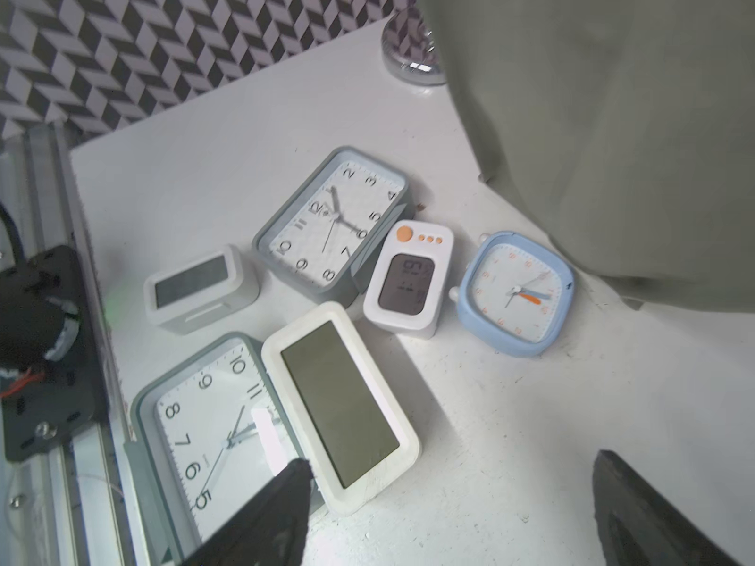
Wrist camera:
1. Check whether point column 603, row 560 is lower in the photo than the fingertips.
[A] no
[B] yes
[B] yes
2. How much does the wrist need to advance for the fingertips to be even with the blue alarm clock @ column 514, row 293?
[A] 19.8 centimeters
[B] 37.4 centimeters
[A] 19.8 centimeters
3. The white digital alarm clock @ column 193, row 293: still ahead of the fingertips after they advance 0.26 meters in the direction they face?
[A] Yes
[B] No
[B] No
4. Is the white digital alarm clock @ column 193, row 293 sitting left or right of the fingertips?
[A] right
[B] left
[B] left
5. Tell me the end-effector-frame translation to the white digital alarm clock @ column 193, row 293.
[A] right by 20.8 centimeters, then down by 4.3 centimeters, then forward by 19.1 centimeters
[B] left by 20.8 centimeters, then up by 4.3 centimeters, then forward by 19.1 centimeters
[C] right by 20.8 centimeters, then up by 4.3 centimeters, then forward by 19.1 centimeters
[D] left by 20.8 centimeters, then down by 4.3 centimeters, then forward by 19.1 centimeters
[D] left by 20.8 centimeters, then down by 4.3 centimeters, then forward by 19.1 centimeters
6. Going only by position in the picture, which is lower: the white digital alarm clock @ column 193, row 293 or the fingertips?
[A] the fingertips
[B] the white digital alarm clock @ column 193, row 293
[A] the fingertips
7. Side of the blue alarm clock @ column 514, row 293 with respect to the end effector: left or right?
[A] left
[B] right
[B] right
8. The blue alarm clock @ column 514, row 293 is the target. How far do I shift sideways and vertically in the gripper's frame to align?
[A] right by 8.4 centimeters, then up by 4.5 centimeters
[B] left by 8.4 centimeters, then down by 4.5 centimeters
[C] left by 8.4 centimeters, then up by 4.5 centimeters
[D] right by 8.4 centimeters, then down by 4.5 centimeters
[D] right by 8.4 centimeters, then down by 4.5 centimeters
